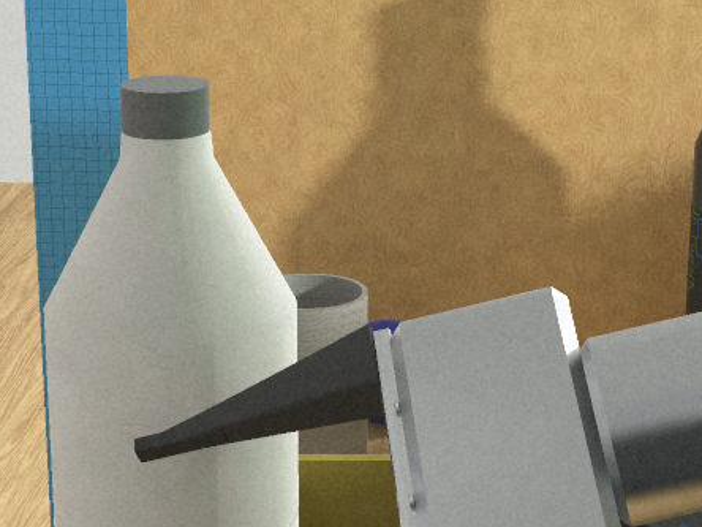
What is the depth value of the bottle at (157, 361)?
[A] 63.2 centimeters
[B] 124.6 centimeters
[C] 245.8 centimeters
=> [A] 63.2 centimeters
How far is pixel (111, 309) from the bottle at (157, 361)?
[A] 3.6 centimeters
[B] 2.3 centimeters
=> [B] 2.3 centimeters
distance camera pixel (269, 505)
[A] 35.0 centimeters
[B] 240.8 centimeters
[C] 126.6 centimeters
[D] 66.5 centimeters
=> [D] 66.5 centimeters
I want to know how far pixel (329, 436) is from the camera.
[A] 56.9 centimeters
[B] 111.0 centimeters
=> [B] 111.0 centimeters
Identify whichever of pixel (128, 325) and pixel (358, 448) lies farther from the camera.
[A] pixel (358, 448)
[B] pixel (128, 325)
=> [A] pixel (358, 448)
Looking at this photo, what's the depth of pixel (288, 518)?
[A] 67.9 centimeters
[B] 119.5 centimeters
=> [A] 67.9 centimeters
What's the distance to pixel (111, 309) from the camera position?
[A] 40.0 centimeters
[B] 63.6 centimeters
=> [B] 63.6 centimeters
